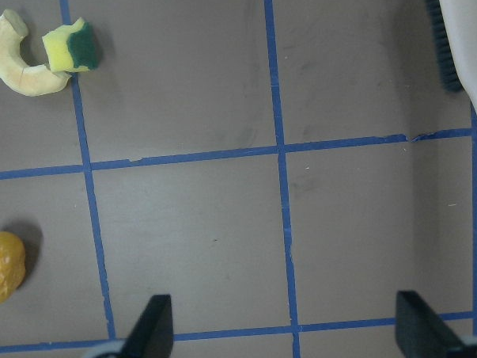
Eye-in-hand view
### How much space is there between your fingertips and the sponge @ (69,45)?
36.8 centimetres

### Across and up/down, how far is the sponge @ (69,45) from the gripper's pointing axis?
left by 21.2 centimetres, then up by 16.8 centimetres

